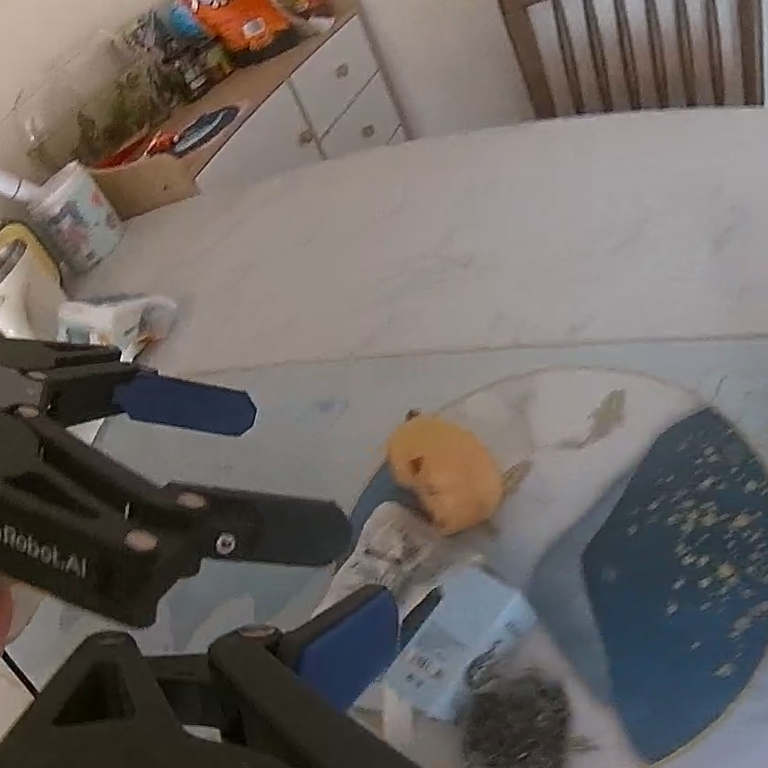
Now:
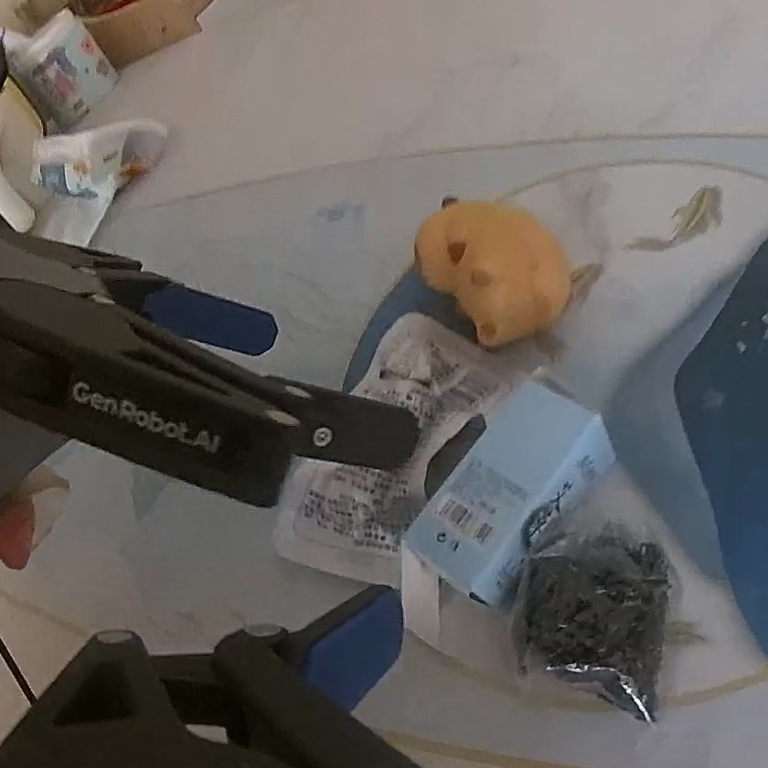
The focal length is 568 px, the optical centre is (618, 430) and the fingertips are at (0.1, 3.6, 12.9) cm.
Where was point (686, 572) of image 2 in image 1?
[585, 701]
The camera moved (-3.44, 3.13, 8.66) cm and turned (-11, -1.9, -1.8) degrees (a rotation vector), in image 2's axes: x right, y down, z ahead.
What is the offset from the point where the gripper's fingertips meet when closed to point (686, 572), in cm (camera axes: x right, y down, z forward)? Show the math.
Match in image 1: (585, 701)
Lens distortion: significant, but it mostly cancels in the depth
With the camera's turn undone = (585, 701) rotated by (11, 1.9, 1.8) degrees = (599, 576)
Disparity in x = 599 - 686 = -87 px
Pixels from centre = 599 - 618 = -19 px
Depth = (focal length * move right - pixels from centre * move ahead) / disparity = (568 * (-3.44) - (-19) * 8.66) / (-87) = (-1953.92 - (-164.54)) / (-87) = -1789.38 / (-87) = 20.6 cm
Right of the camera ≈ 2.5 cm
Down from the camera ≈ 5.3 cm
From the fingertips = (right, down, depth) - fingertips = (2.5, 5.3, 20.6) - (0.1, 3.6, 12.9) = (2.4, 1.7, 7.7) cm
Would closing now pinch that exact spot? no
